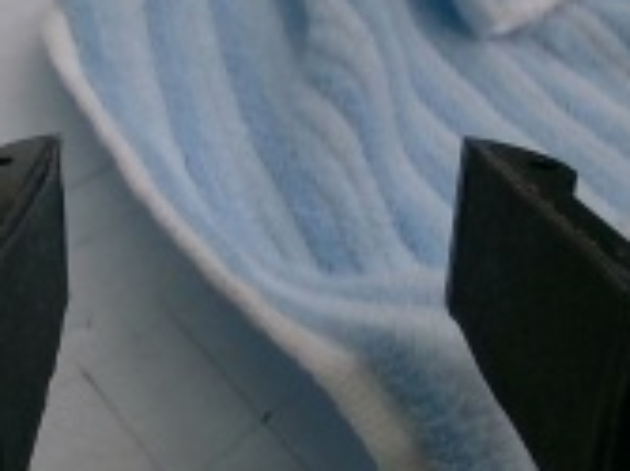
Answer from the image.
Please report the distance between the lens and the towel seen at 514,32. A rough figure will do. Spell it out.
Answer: two hundred twenty millimetres
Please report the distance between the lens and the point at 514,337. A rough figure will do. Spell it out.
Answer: ninety-four millimetres
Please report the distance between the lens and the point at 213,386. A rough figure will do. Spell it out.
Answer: one hundred forty millimetres
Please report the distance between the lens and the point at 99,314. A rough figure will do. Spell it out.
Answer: one hundred forty millimetres
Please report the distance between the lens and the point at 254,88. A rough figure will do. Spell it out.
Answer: one hundred seventy-seven millimetres
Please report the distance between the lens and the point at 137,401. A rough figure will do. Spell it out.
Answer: one hundred thirty-three millimetres
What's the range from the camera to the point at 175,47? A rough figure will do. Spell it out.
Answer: one hundred seventy-five millimetres
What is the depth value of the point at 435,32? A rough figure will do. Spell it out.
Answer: two hundred eleven millimetres
